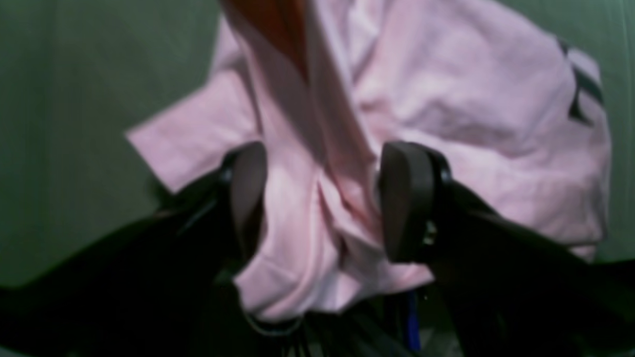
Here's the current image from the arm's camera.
distance camera to the spot at (257, 37) ... 12.6cm
the spot at (625, 230) depth from viewpoint ... 26.5cm
the spot at (139, 145) camera distance ... 13.1cm
viewer distance to the spot at (139, 176) ... 13.8cm
range the spot at (208, 54) to the spot at (625, 230) ... 39.4cm
3D distance between the spot at (139, 176) and the spot at (17, 202) ... 4.7cm
